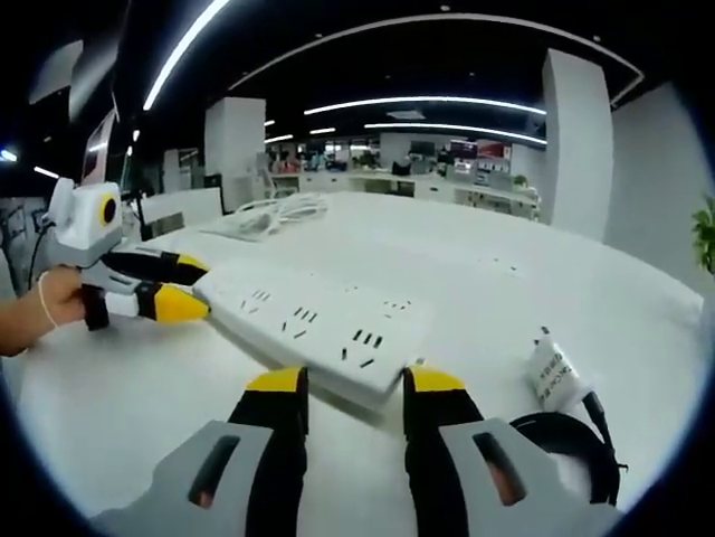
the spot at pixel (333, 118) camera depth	170.7 inches
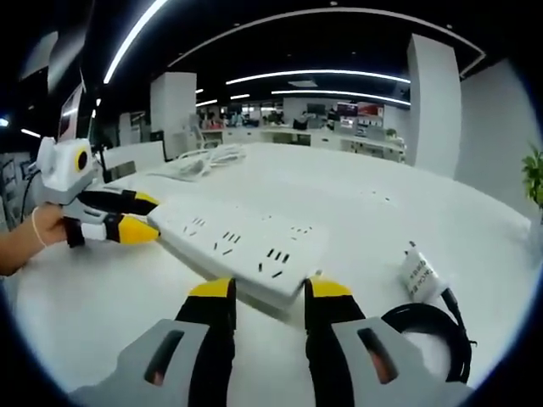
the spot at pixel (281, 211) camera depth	10.1 inches
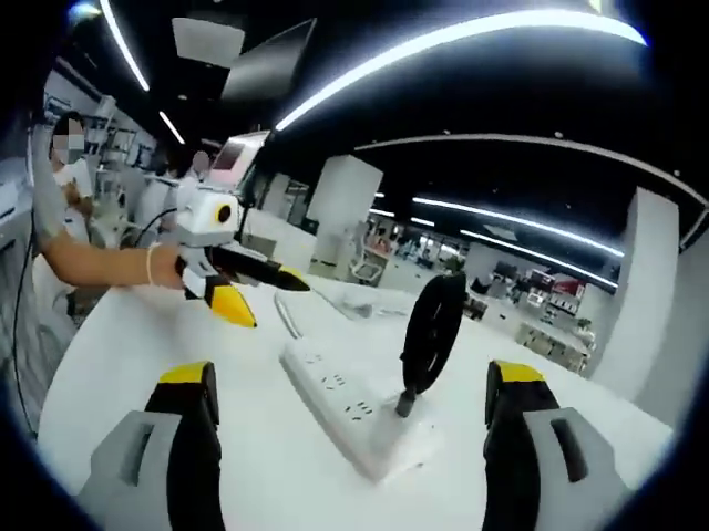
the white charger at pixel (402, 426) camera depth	7.2 inches
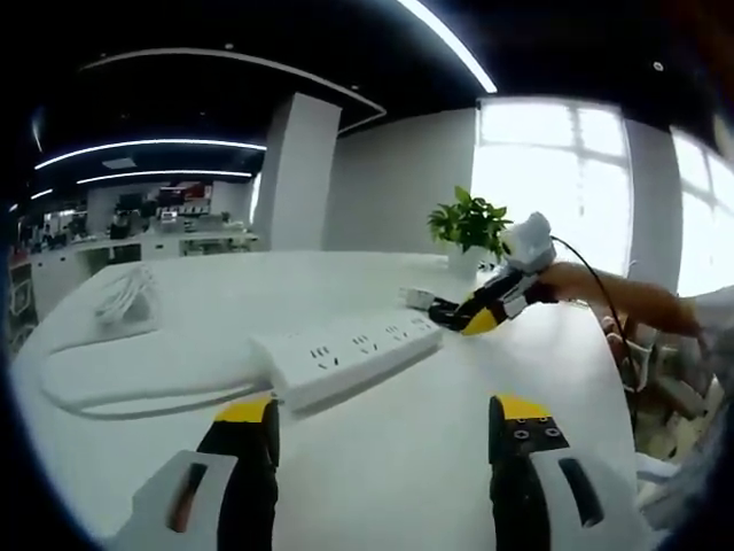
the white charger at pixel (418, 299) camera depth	16.9 inches
